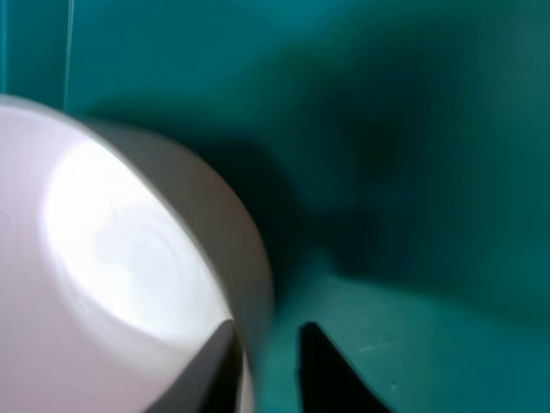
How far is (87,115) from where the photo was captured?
132 mm

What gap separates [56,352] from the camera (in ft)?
0.427

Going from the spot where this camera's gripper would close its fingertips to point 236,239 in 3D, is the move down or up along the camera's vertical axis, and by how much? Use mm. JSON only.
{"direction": "up", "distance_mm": 25}

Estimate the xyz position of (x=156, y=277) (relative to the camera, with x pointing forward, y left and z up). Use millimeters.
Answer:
(125, 40, -24)

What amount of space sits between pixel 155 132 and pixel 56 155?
0.105 feet

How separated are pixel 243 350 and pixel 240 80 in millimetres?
74

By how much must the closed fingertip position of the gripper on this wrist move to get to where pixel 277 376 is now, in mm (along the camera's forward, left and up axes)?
(39, -3, -27)

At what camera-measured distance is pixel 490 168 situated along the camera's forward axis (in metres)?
0.094

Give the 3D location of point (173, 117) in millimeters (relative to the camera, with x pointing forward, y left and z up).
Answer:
(120, 33, 29)

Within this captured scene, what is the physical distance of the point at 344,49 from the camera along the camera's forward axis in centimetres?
9.8

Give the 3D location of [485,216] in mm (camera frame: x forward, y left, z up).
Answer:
(98, -55, -3)

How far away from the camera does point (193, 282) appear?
0.121 metres

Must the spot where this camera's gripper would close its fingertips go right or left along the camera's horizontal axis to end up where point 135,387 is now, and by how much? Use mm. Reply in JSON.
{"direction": "left", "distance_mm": 48}

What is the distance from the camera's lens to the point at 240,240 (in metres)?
0.104

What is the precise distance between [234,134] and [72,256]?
0.245ft

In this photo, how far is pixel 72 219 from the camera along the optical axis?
0.127 metres

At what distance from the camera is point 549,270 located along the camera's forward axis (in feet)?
0.314

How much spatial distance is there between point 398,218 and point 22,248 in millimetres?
126

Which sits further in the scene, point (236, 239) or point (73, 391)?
point (73, 391)

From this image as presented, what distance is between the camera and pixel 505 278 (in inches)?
3.93

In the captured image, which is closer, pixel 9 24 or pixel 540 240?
pixel 540 240

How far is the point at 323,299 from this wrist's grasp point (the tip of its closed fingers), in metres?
0.031

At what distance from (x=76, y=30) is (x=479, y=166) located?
0.435 ft

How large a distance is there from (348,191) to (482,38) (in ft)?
0.161

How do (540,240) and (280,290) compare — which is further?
(280,290)
